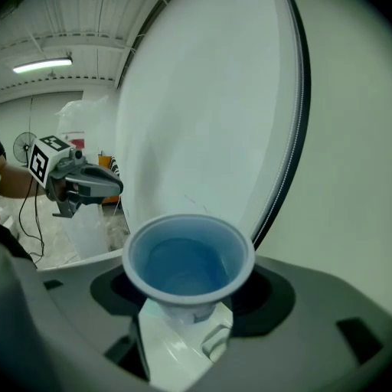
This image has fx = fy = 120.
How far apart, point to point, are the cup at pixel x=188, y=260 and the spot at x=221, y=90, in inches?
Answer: 10
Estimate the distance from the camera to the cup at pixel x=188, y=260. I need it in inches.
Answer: 4
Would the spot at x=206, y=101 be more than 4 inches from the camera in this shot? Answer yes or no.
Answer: yes
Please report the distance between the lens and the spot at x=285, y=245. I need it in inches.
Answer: 7
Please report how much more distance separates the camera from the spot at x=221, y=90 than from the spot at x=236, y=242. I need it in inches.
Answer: 3
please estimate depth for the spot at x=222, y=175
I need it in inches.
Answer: 8
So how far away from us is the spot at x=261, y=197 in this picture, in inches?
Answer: 6
